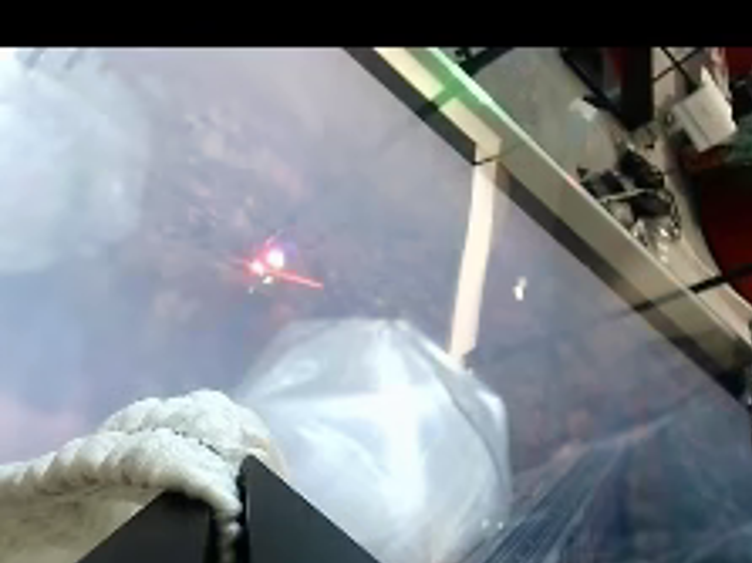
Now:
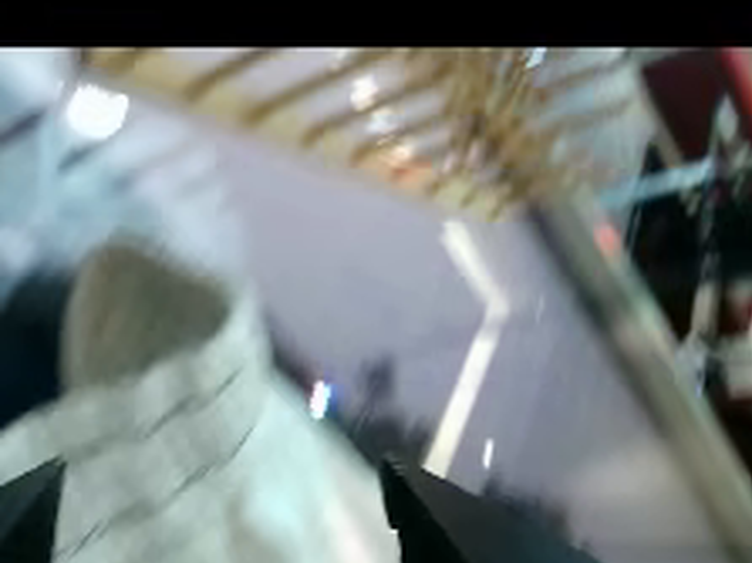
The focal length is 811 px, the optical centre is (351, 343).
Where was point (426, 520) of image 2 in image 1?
on the gripper
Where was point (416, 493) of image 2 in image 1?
on the gripper
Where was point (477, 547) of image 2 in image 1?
on the gripper
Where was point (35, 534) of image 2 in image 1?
on the gripper
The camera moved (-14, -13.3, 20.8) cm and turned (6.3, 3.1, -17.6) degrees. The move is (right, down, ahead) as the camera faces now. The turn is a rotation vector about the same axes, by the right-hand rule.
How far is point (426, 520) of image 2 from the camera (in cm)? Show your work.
In image 1: it moves with the camera, so can't triangulate
Estimated depth ≈ 13.9 cm
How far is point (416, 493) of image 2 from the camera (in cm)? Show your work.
In image 1: it moves with the camera, so can't triangulate
Estimated depth ≈ 14.4 cm
